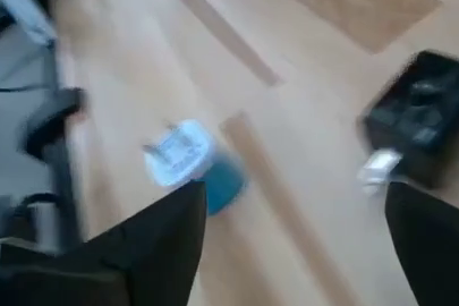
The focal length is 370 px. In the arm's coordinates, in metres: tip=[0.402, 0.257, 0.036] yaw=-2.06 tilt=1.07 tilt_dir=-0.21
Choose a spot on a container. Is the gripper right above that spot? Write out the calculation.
Container: pixel (187, 163)
Where the gripper would land: (344, 246)
Offset right in the picture ≈ -0.052 m
Offset up in the picture ≈ 0.032 m
Picture right, in the arm's axes = (cos(yaw), sin(yaw)) = (cos(-2.06), sin(-2.06)) = (-0.470, -0.883)
Picture up, in the arm's axes = (-sin(yaw), cos(yaw)) = (0.883, -0.470)
Move = offset right · picture right + offset up · picture up = -0.052 · (-0.470, -0.883) + 0.032 · (0.883, -0.470) = (0.053, 0.031) m
New position = tip + move = (0.402, 0.257) + (0.053, 0.031) = (0.455, 0.288) m
Distance to move = √(0.053² + 0.031²) = 0.061 m
Lined up (within 0.02 m)? 0.061 ≥ 0.02, so no
